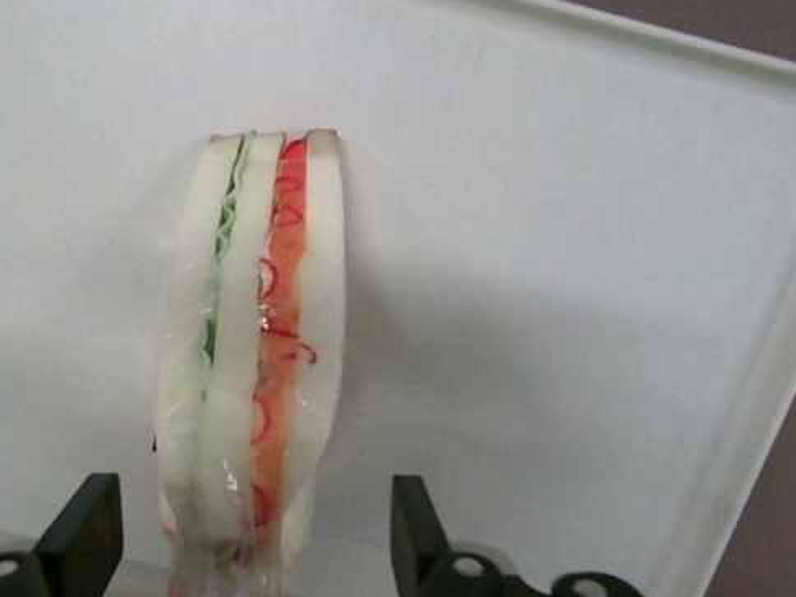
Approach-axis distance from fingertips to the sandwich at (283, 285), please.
I'd say 1.0in.
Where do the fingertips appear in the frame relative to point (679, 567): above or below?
In the frame, the fingertips are above point (679, 567).
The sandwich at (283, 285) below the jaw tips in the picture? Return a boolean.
False.
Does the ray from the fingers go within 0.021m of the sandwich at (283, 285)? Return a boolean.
false
